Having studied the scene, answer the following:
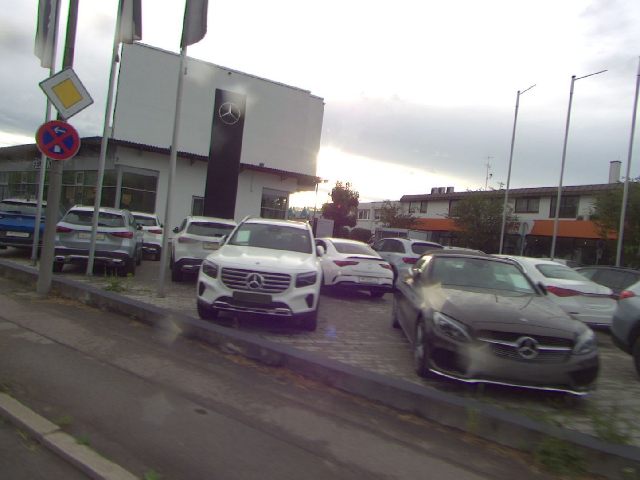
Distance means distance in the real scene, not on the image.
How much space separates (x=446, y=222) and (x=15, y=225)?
39.2 m

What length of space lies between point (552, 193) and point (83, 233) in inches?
1401

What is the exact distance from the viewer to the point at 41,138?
6751mm

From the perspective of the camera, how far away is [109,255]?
33.1 feet

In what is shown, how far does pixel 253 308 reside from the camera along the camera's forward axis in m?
5.94

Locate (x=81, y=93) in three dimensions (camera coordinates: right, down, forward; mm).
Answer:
(-3790, -2233, 7052)

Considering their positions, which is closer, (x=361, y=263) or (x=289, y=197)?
(x=361, y=263)

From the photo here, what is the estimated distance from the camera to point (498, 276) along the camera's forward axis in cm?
672

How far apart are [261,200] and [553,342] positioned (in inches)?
1054

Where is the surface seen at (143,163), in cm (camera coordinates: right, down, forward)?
(-1061, -442, 2662)

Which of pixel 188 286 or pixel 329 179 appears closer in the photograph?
pixel 188 286

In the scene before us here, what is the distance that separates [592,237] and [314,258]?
104 ft

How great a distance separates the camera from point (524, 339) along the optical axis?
4.16 metres

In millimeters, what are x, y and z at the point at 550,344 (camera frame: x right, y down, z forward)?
(2262, 985, 4244)

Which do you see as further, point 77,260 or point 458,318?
point 77,260

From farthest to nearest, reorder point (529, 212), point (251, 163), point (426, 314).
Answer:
point (529, 212), point (251, 163), point (426, 314)

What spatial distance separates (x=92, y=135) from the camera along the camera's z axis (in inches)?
971

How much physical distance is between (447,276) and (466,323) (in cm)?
262

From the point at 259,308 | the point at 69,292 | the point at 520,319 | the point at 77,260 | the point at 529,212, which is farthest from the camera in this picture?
the point at 529,212

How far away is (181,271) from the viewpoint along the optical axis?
412 inches

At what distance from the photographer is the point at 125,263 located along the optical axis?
33.7ft

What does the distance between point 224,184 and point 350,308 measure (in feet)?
31.5

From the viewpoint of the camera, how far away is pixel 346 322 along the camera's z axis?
7.59m
